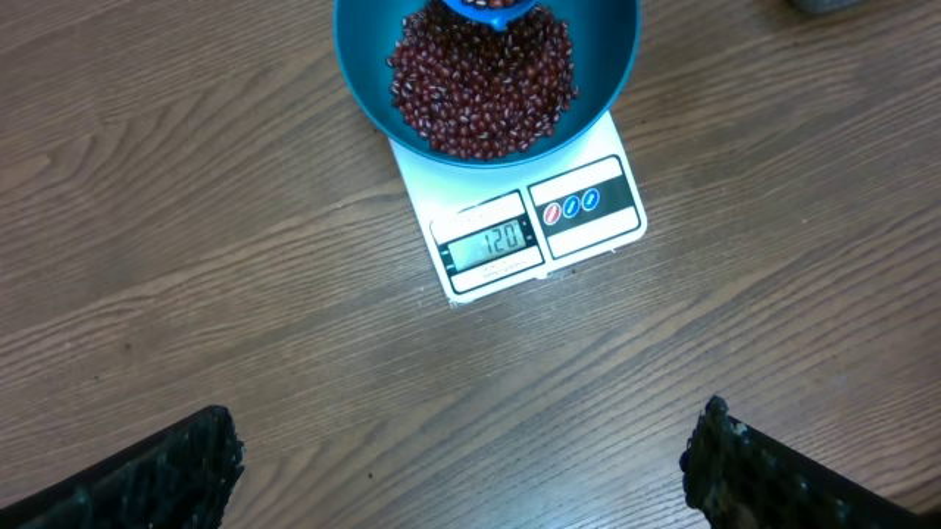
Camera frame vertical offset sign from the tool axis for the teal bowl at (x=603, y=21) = Up
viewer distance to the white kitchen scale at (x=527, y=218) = 337 millimetres
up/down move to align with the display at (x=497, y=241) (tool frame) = Down by 61 millimetres
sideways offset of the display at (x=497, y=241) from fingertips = Right by 18 millimetres
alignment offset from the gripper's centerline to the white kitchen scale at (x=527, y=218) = Right by 39 millimetres and down by 46 millimetres
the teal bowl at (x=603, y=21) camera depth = 293 millimetres
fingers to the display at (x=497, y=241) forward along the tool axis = 241 millimetres
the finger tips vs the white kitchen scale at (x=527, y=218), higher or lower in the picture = Lower
